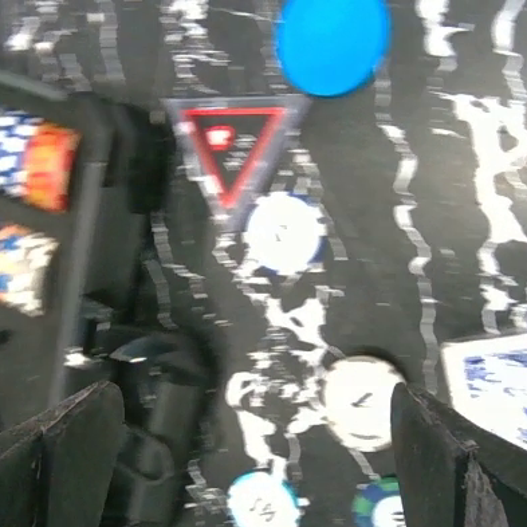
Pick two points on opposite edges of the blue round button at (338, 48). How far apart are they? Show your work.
True span ≈ 5.0 cm
Edges: (276, 48), (386, 48)
Span in pixels = 386 - 276 = 110 px
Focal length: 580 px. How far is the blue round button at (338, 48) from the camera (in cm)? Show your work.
Depth = focal length · true span / span in pixels = 580 · 5.0 / 110 = 26.4 cm
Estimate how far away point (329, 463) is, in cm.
29.3
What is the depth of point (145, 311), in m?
0.324
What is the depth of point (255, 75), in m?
0.274
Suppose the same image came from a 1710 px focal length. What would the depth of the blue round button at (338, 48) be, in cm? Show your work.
Depth = focal length · true span / span in pixels = 1710 · 5.0 / 110 = 77.7 cm
